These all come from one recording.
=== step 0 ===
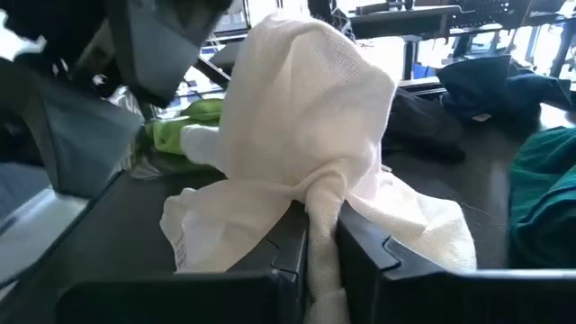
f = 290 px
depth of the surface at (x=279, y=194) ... 11 centimeters
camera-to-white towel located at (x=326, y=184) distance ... 10 centimeters
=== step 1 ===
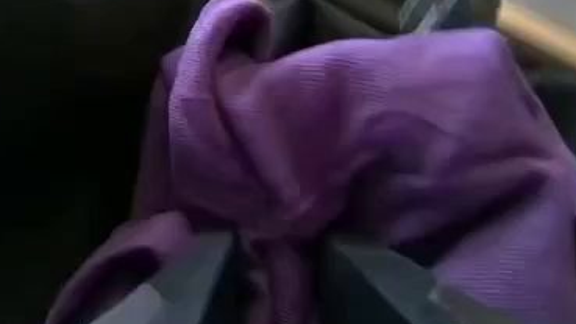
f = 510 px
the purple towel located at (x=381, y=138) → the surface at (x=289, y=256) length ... 3 centimeters
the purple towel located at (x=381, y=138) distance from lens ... 10 centimeters
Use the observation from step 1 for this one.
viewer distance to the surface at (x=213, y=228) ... 10 centimeters
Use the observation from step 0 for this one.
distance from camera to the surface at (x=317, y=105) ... 11 centimeters
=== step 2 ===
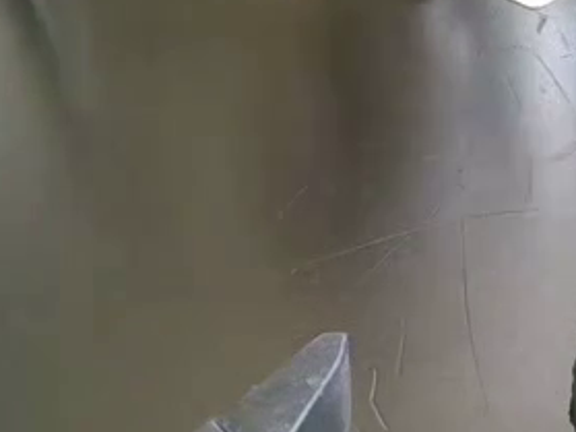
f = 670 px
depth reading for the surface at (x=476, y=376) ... 17 centimeters
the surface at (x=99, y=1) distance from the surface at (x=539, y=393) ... 28 centimeters
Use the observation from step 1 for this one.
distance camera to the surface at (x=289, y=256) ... 10 centimeters
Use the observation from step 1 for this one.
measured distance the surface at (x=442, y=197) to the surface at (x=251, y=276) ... 4 centimeters
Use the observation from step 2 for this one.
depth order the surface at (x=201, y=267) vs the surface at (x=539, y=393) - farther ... The surface at (x=201, y=267)
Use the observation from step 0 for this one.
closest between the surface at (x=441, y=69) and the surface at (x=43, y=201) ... The surface at (x=441, y=69)
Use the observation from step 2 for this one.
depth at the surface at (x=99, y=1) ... 35 centimeters
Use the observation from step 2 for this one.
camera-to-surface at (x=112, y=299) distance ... 21 centimeters
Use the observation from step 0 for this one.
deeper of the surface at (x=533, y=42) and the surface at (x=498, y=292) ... The surface at (x=533, y=42)
